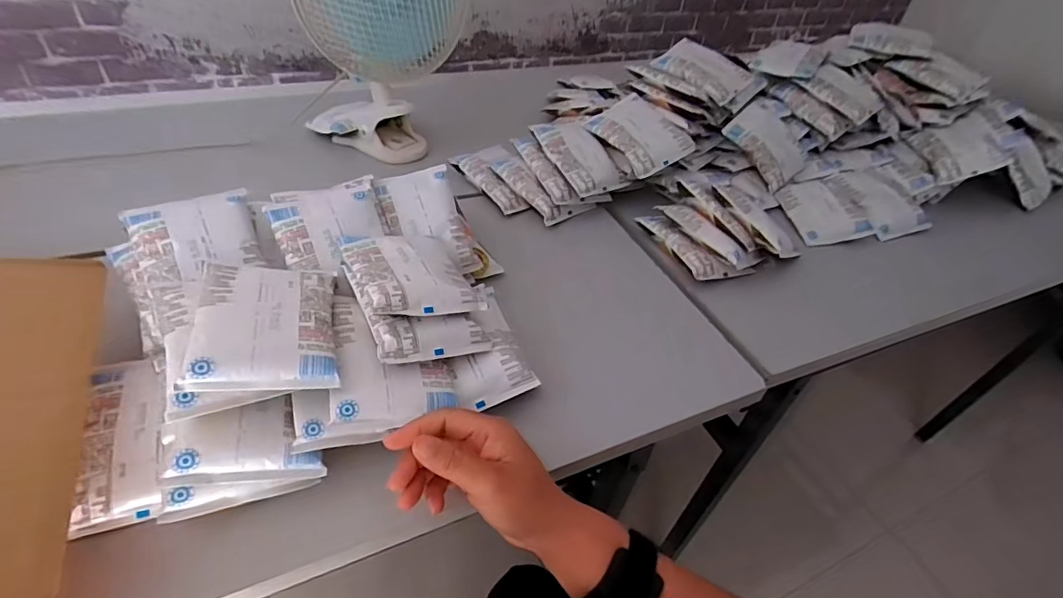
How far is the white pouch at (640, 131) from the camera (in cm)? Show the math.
Opposite edges: (612, 104), (672, 164)
Real size ≈ 11.6 cm
Apparent size = √((672 - 612)² + (164 - 104)²) = 85 px
Focal length ≈ 510 px
Distance from the camera = focal length · real size / apparent size = 510 · 11.6 / 85 = 69.6 cm
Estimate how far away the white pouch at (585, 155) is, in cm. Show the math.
Opposite edges: (529, 126), (629, 183)
Real size ≈ 15.8 cm
Apparent size = √((629 - 529)² + (183 - 126)²) = 115 px
Distance from the camera = focal length · real size / apparent size = 510 · 15.8 / 115 = 70.1 cm
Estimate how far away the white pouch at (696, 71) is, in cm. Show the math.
Opposite edges: (669, 49), (740, 92)
Real size ≈ 12.8 cm
Apparent size = √((740 - 669)² + (92 - 49)²) = 83 px
Distance from the camera = focal length · real size / apparent size = 510 · 12.8 / 83 = 78.7 cm
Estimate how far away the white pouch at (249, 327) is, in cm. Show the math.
Opposite edges: (177, 381), (340, 381)
Real size ≈ 12.3 cm
Apparent size = 340 - 177 = 163 px
Distance from the camera = focal length · real size / apparent size = 510 · 12.3 / 163 = 38.5 cm
